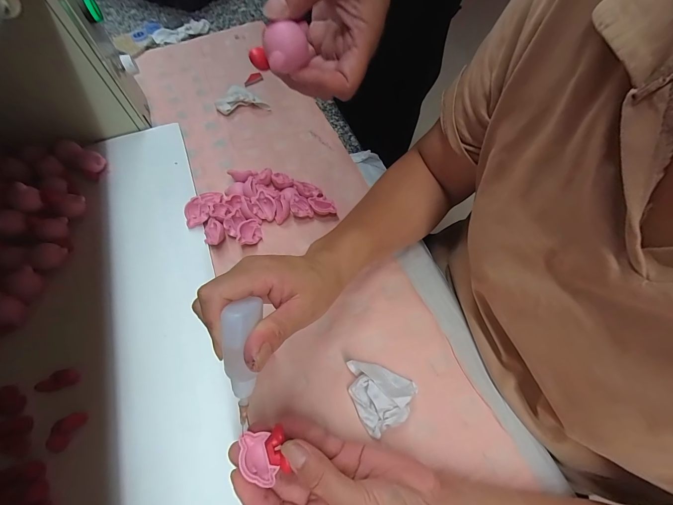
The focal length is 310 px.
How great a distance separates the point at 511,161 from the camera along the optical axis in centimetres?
22.9

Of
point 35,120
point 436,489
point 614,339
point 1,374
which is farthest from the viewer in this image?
point 35,120

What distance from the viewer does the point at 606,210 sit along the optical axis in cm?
17.7

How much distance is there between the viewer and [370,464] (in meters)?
0.235

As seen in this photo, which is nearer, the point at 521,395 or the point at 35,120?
the point at 521,395

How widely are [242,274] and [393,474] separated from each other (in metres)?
0.180

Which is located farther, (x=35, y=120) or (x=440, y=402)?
(x=35, y=120)

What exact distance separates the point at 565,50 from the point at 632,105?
59 millimetres

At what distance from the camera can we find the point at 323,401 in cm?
29.6

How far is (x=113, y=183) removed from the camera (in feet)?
1.439

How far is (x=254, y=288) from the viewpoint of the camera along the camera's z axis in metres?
0.205

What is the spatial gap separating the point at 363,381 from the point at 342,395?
29 millimetres

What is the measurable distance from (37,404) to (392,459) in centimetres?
33.0

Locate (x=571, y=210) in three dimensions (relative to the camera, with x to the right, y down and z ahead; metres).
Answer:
(0.149, -0.026, 0.196)

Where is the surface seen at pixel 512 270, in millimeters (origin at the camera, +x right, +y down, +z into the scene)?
(138, 14, 241)

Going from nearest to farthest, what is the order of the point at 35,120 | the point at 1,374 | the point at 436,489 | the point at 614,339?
the point at 614,339 < the point at 436,489 < the point at 1,374 < the point at 35,120

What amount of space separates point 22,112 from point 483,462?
0.648 metres

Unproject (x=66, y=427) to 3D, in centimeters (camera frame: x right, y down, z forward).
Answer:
(-23.9, 15.4, 27.3)

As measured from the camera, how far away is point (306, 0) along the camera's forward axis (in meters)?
0.191

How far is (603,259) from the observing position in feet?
0.589

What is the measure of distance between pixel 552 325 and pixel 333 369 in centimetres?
19.1

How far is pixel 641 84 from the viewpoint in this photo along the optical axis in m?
0.143

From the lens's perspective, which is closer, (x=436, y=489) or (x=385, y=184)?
(x=436, y=489)
